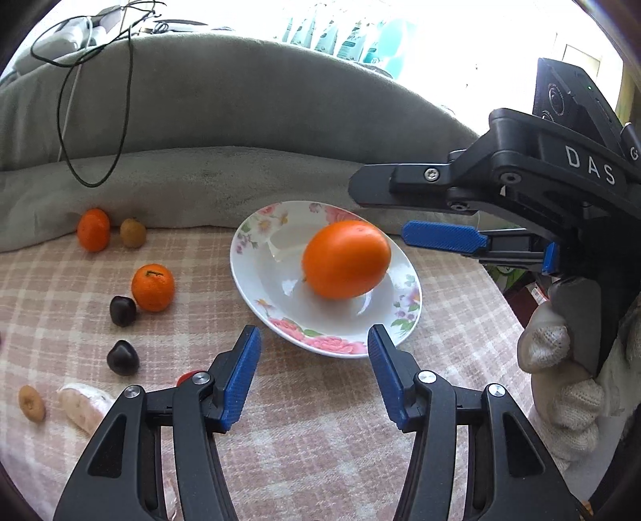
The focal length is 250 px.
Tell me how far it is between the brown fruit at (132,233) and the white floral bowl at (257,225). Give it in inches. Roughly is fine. 5 inches.
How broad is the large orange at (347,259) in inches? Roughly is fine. 3 inches.
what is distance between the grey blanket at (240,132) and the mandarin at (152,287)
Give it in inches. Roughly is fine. 7 inches.
